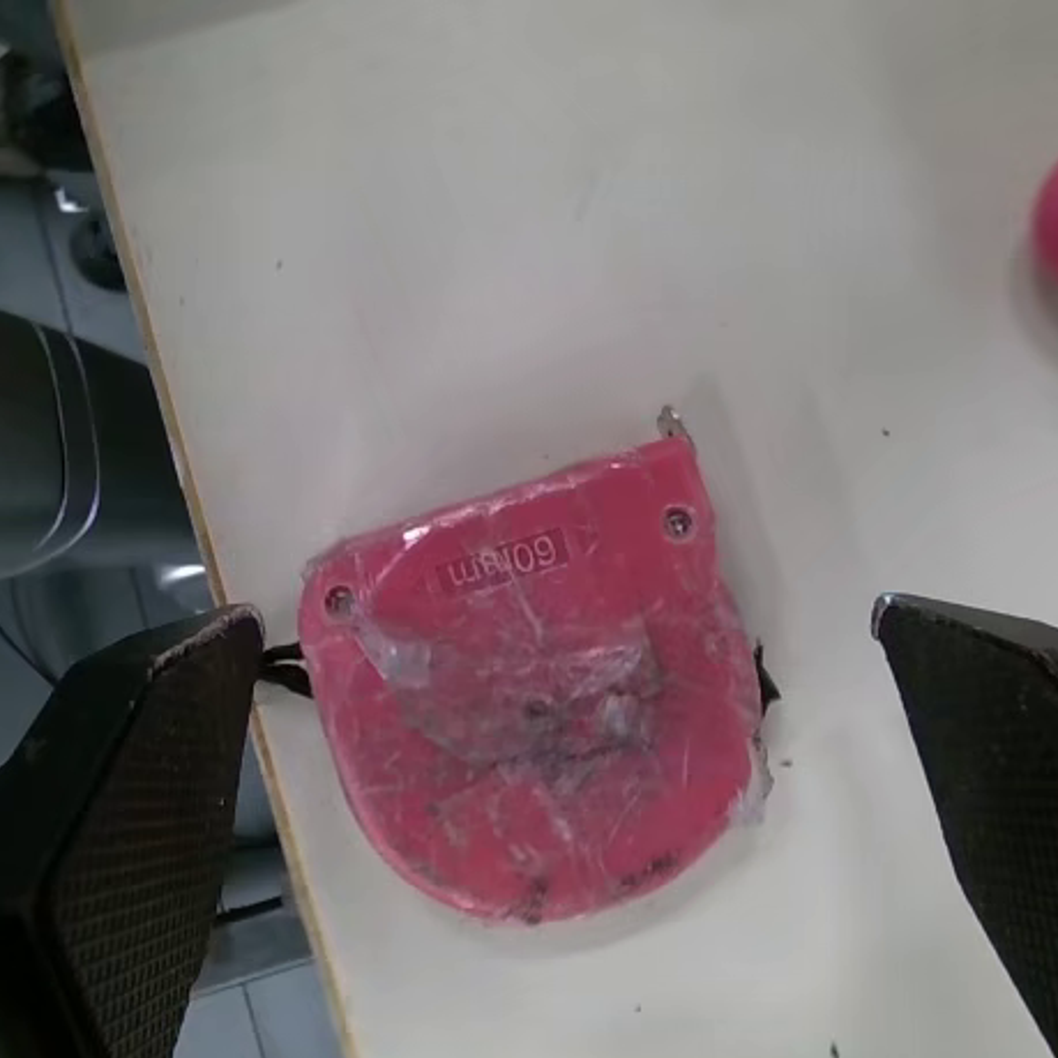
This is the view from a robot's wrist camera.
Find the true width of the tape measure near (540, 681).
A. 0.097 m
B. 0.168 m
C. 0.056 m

C

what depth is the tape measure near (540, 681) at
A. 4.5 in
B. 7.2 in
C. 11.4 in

A

